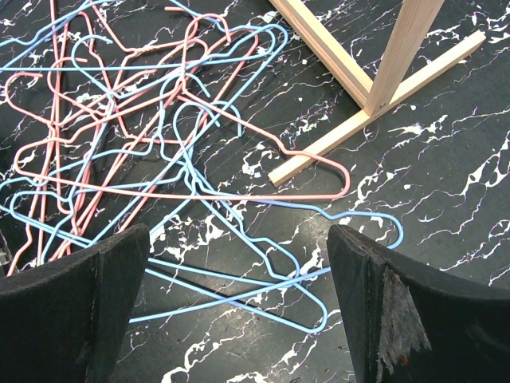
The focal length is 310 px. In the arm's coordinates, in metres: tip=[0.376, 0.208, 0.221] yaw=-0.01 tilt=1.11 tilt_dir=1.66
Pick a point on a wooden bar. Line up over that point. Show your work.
Wooden bar: pixel (417, 15)
Where the gripper would land: (277, 249)
Error right in the picture ≈ 0.105 m
Error up in the picture ≈ 0.134 m
Picture right, in the arm's axes = (cos(yaw), sin(yaw)) = (cos(-0.01), sin(-0.01)) = (1.000, -0.010)
Picture up, in the arm's axes = (-sin(yaw), cos(yaw)) = (0.010, 1.000)
Move = error right × picture right + error up × picture up = 0.105 × (1.000, -0.010) + 0.134 × (0.010, 1.000) = (0.106, 0.133) m
New position = tip + move = (0.376, 0.208) + (0.106, 0.133) = (0.482, 0.341) m
Length of the move = √(0.106² + 0.133²) = 0.170 m
Lined up before the move (within 0.02 m)? 0.170 ≥ 0.02, so no
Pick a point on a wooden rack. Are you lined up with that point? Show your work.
Wooden rack: pixel (378, 96)
Where the gripper would land: (277, 249)
Error right in the picture ≈ 0.103 m
Error up in the picture ≈ 0.135 m
Picture right, in the arm's axes = (cos(yaw), sin(yaw)) = (cos(-0.01), sin(-0.01)) = (1.000, -0.010)
Picture up, in the arm's axes = (-sin(yaw), cos(yaw)) = (0.010, 1.000)
Move = error right × picture right + error up × picture up = 0.103 × (1.000, -0.010) + 0.135 × (0.010, 1.000) = (0.104, 0.134) m
New position = tip + move = (0.376, 0.208) + (0.104, 0.134) = (0.480, 0.342) m
Length of the move = √(0.104² + 0.134²) = 0.170 m
Lined up (within 0.02 m)? 0.170 ≥ 0.02, so no
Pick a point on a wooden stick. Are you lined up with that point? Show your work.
Wooden stick: pixel (319, 40)
Where the gripper would land: (277, 249)
Error right in the picture ≈ 0.055 m
Error up in the picture ≈ 0.220 m
Picture right, in the arm's axes = (cos(yaw), sin(yaw)) = (cos(-0.01), sin(-0.01)) = (1.000, -0.010)
Picture up, in the arm's axes = (-sin(yaw), cos(yaw)) = (0.010, 1.000)
Move = error right × picture right + error up × picture up = 0.055 × (1.000, -0.010) + 0.220 × (0.010, 1.000) = (0.057, 0.219) m
New position = tip + move = (0.376, 0.208) + (0.057, 0.219) = (0.433, 0.427) m
Length of the move = √(0.057² + 0.219²) = 0.226 m
Lined up (within 0.02 m)? 0.226 ≥ 0.02, so no
